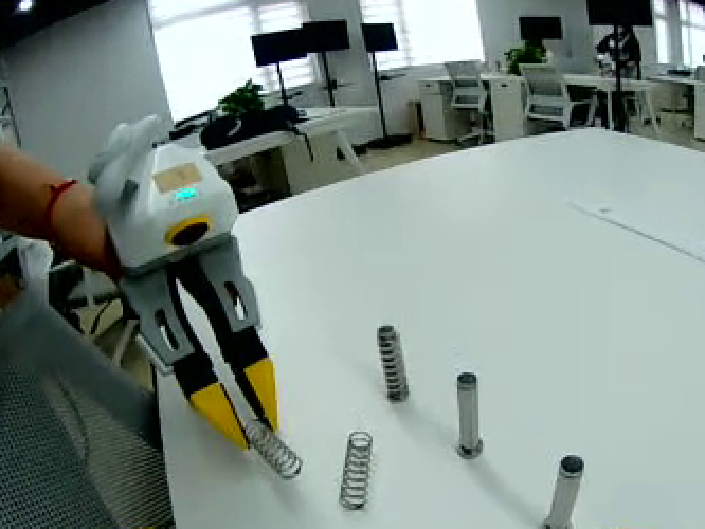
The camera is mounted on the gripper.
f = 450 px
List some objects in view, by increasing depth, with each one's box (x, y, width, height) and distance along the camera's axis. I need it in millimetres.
metal pin: [457, 372, 26, 87], 268 mm
green potted plant: [218, 80, 47, 36], 2680 mm
white desk: [207, 108, 170, 85], 2918 mm
gray mesh chair: [519, 63, 78, 66], 3189 mm
black monitor: [252, 28, 59, 38], 3673 mm
black monitor: [303, 19, 46, 34], 3845 mm
gray mesh chair: [445, 61, 48, 83], 4025 mm
black monitor: [362, 23, 36, 30], 4084 mm
black monitor: [519, 17, 44, 27], 4636 mm

